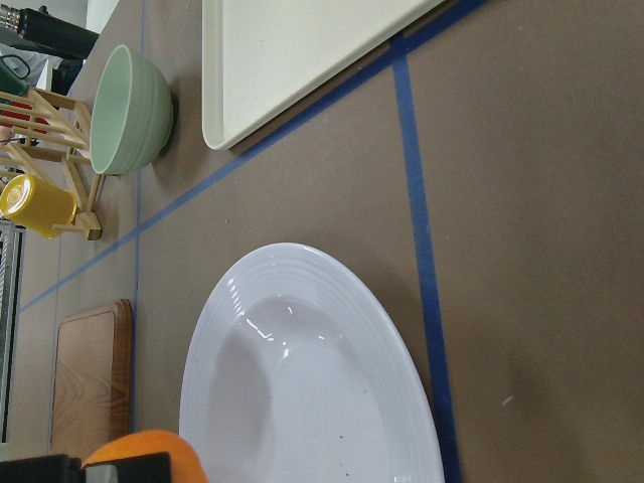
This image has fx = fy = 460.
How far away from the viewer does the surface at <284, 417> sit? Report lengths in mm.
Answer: Measured from the camera, the surface at <284, 417> is 285 millimetres away.
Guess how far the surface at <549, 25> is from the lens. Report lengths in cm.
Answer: The distance between the lens and the surface at <549, 25> is 19.1 centimetres.
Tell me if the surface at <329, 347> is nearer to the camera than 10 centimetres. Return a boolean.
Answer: false
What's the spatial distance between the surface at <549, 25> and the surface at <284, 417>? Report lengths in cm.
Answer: The distance from the surface at <549, 25> to the surface at <284, 417> is 24.8 centimetres.
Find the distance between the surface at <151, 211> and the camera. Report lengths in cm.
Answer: Looking through the camera, the surface at <151, 211> is about 51.6 centimetres away.
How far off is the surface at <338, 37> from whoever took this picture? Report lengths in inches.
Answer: The range from the camera to the surface at <338, 37> is 11.4 inches.
